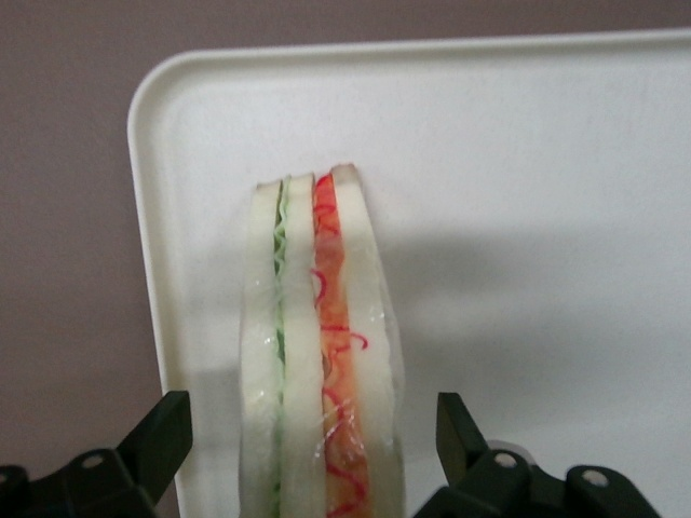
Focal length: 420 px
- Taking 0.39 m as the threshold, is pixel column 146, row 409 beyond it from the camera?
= No.
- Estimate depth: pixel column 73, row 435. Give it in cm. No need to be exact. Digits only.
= 21
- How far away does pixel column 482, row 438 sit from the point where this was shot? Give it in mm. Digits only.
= 117
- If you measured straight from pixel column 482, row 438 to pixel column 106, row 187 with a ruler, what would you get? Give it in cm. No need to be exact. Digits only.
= 19
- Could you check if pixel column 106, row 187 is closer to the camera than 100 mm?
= No.
